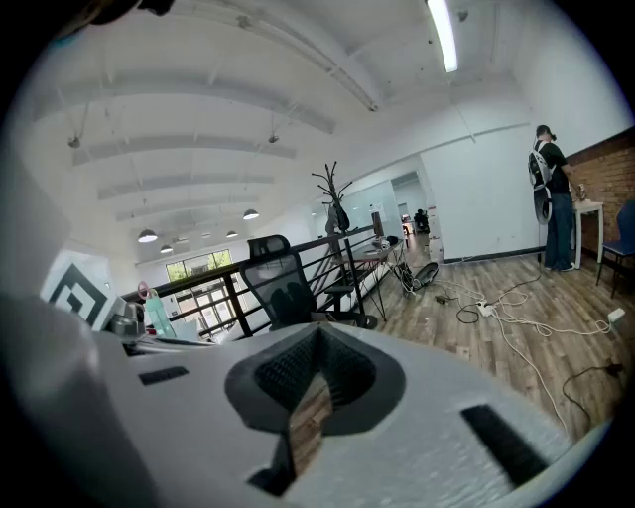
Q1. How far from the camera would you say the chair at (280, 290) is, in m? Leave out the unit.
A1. 1.02

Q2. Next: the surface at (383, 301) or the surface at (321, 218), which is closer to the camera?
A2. surface at (383, 301)

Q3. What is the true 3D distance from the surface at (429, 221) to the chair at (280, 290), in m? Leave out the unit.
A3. 4.02

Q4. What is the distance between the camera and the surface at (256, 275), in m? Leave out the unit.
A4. 0.95

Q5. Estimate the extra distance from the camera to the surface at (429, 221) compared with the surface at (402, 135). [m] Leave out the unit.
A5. 1.07

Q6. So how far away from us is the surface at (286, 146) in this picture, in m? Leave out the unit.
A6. 3.45

